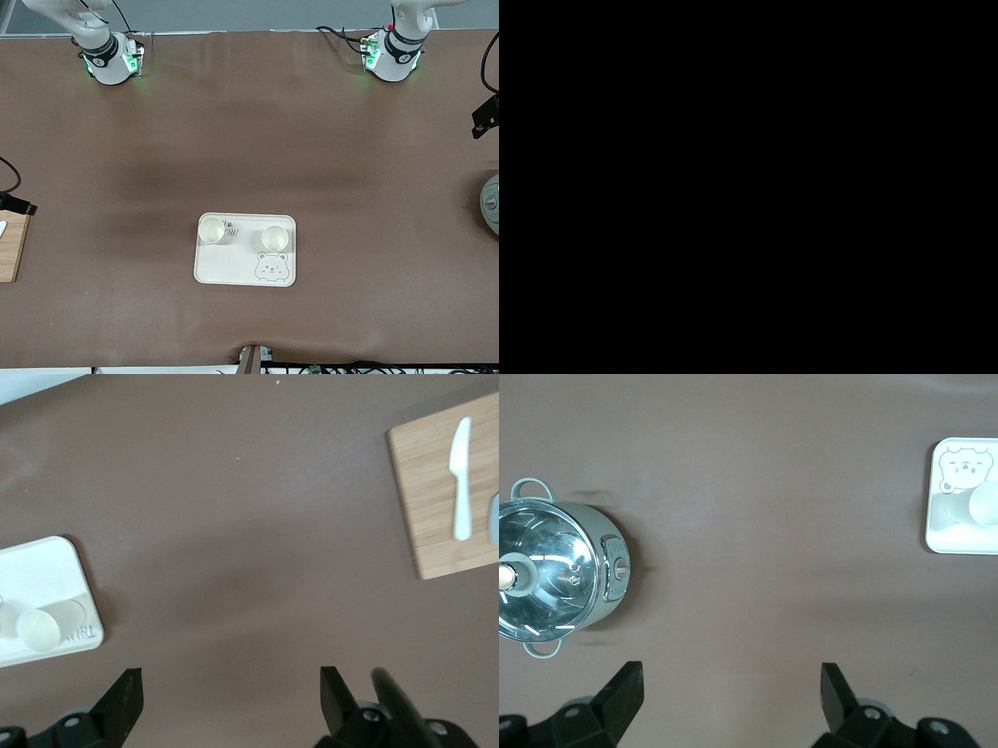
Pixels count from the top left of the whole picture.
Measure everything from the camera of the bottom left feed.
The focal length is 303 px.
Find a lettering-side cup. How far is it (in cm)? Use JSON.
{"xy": [39, 630], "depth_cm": 49.3}
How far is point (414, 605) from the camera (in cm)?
49.7
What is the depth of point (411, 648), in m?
0.511
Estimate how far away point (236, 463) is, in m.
0.484
